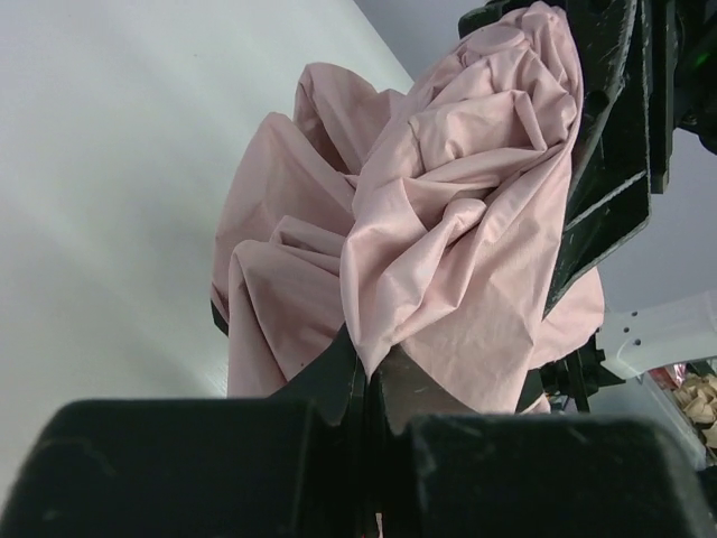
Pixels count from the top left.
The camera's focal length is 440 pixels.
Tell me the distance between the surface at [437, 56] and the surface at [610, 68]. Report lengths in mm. 660 millimeters
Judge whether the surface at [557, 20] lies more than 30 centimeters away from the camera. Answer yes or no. no
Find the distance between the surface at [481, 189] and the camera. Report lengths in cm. 13.6 centimeters
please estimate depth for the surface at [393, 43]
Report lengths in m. 0.750 meters
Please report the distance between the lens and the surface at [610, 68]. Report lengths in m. 0.156 meters
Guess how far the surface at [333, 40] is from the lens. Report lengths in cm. 65.3 centimeters
